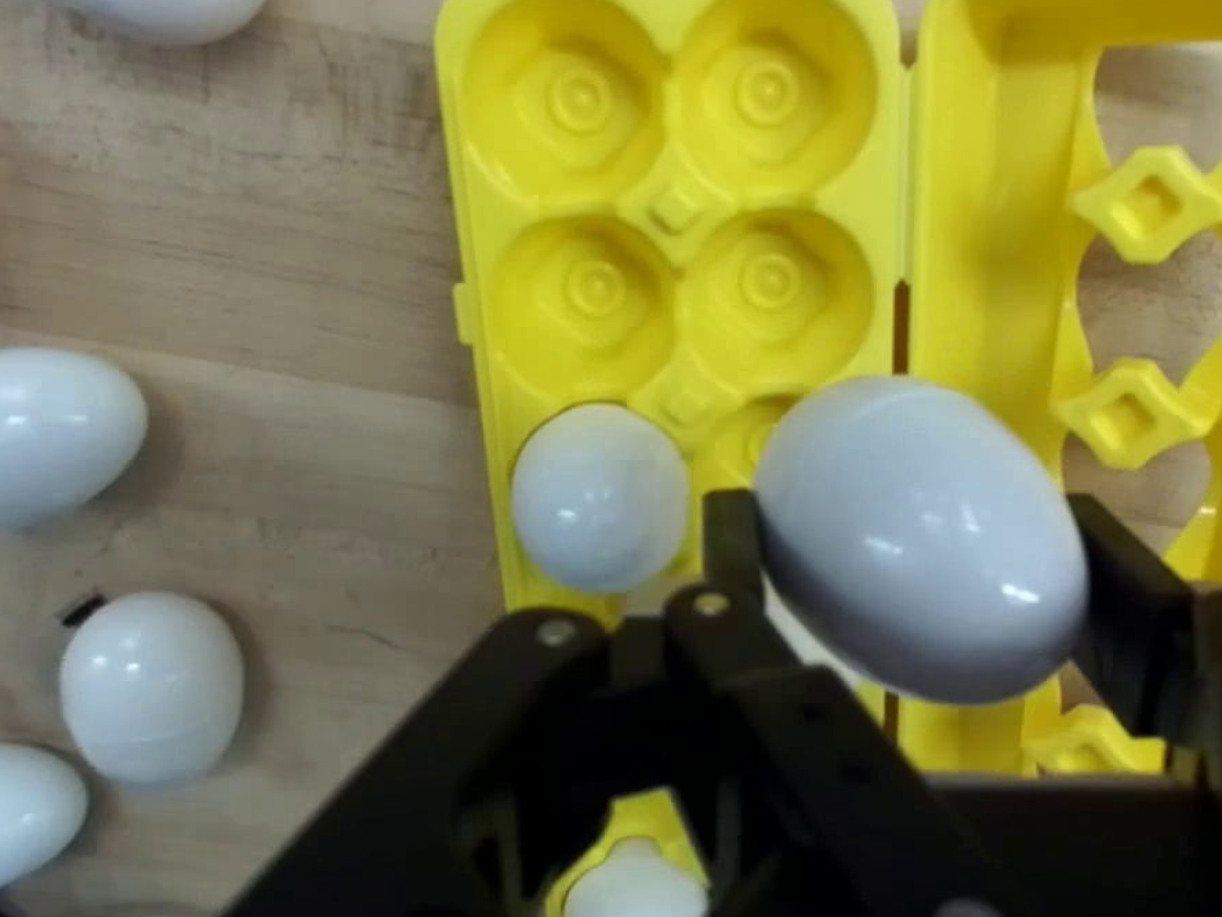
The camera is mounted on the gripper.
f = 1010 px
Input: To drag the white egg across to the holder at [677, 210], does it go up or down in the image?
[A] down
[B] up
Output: B
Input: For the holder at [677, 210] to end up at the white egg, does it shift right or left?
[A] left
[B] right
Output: B
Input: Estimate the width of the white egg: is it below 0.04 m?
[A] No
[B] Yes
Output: A
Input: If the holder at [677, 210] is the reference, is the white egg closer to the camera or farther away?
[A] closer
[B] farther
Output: A
